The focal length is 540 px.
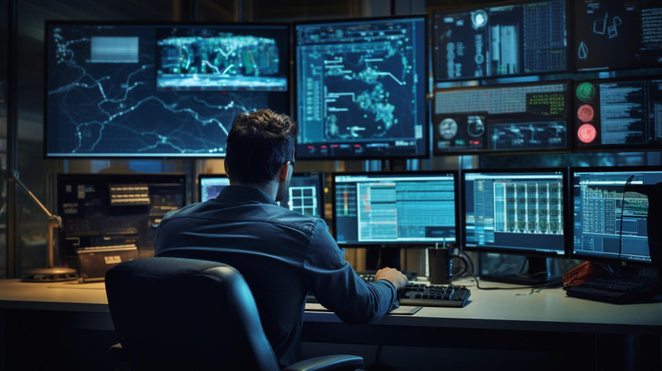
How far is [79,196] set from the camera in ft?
8.18

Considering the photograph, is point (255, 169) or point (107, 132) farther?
point (107, 132)

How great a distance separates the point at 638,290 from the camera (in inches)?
71.1

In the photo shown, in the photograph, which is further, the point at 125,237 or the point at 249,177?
the point at 125,237

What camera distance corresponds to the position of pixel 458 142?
251cm

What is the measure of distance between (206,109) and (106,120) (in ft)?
1.53

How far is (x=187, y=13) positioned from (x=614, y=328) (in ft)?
8.54

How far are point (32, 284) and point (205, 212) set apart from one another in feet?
4.65

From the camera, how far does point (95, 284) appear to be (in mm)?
2279

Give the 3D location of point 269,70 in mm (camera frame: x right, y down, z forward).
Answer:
(-284, -534, 2506)

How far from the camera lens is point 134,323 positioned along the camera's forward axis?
3.65ft

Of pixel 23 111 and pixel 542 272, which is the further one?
pixel 23 111

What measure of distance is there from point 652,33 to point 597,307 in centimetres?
122

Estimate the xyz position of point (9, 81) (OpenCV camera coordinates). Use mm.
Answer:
(-1596, -519, 2680)

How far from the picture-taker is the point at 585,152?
2.40m

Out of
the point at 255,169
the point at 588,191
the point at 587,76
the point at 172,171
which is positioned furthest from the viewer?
the point at 172,171

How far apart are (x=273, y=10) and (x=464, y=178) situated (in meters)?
1.54

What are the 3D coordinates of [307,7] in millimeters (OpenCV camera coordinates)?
(-136, -1018, 3078)

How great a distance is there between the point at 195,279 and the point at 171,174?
165cm

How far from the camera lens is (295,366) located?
48.5 inches

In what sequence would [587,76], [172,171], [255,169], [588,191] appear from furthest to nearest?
[172,171] → [587,76] → [588,191] → [255,169]

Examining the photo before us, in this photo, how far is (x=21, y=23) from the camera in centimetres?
272

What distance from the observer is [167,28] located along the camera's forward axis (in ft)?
8.26
